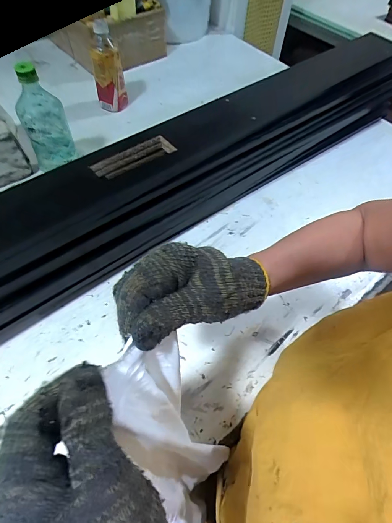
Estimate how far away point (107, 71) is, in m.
0.675
